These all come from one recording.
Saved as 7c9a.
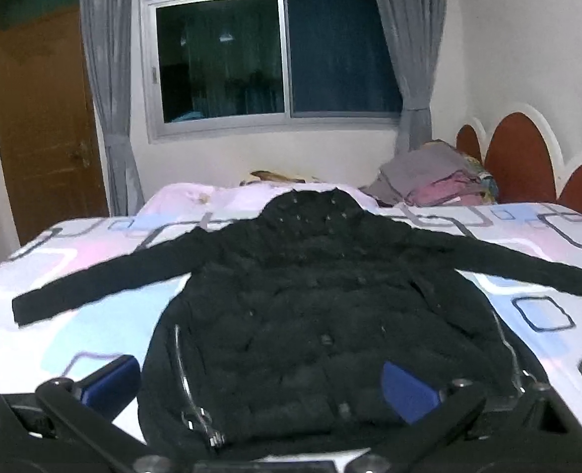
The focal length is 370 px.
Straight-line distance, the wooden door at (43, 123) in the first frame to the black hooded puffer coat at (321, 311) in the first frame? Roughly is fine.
Estimated: 93 in.
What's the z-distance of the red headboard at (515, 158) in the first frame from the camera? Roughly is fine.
I'd say 64 in.
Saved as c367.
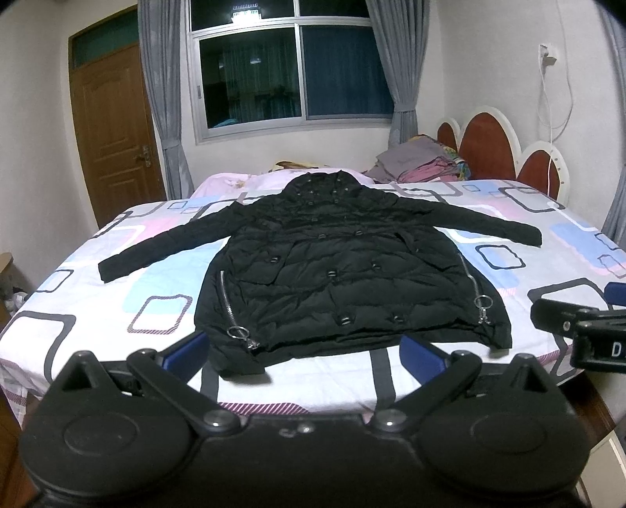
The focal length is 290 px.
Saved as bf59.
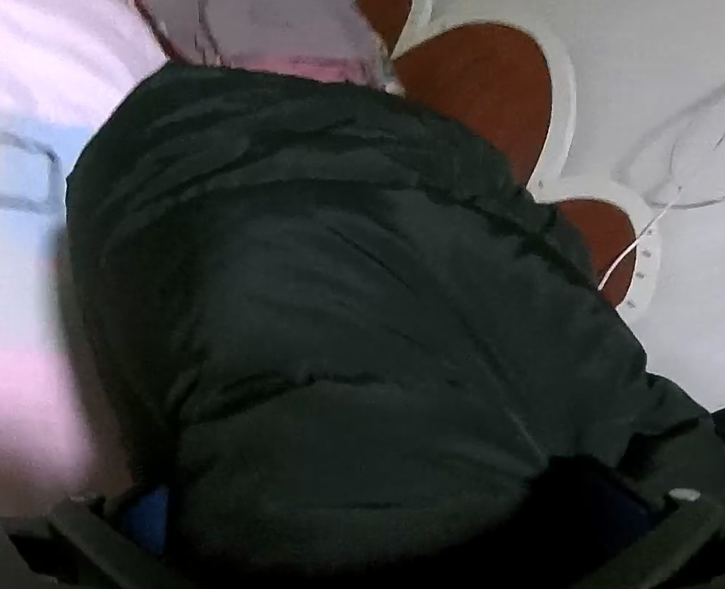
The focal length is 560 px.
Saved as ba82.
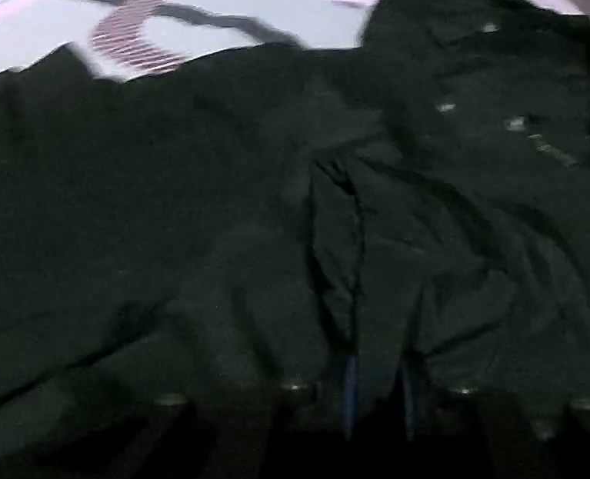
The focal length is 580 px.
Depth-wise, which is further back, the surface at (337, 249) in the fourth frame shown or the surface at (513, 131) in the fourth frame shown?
The surface at (513, 131) in the fourth frame shown sits farther back.
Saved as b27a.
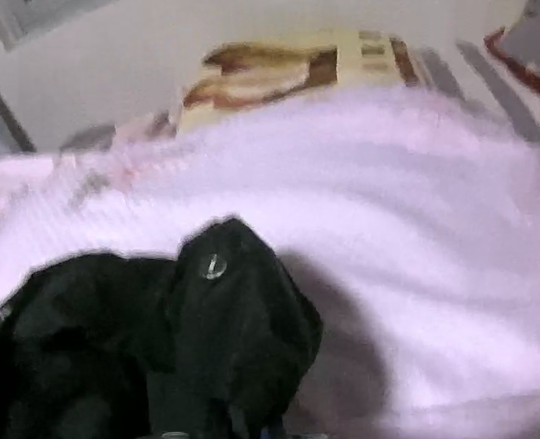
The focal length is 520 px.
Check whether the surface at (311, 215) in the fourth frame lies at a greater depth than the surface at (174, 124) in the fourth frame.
no
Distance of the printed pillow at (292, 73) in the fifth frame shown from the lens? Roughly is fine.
39 in or so.
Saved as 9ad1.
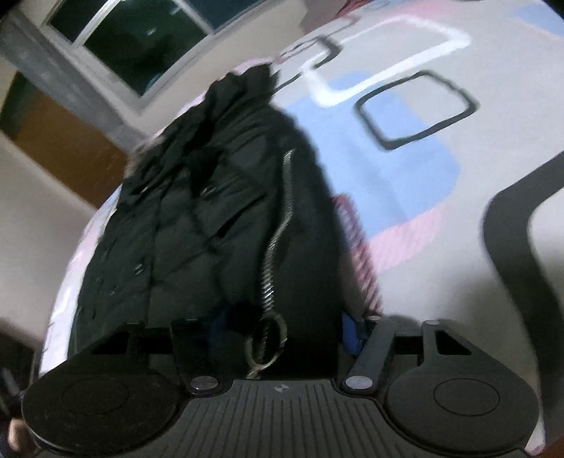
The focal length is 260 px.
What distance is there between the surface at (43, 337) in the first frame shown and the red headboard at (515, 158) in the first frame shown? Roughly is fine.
Roughly 79 in.
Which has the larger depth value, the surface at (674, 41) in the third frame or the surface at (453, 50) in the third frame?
The surface at (453, 50) in the third frame is deeper.
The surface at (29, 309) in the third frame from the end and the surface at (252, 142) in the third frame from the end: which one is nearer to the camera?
Looks like the surface at (29, 309) in the third frame from the end.
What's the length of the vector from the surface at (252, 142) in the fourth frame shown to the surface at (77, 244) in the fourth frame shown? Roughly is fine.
I'd say 4 in.
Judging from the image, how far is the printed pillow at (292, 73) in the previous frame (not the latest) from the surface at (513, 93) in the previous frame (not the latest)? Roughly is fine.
Roughly 17 in.
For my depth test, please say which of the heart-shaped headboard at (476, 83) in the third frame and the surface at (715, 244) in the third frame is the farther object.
It's the heart-shaped headboard at (476, 83) in the third frame.
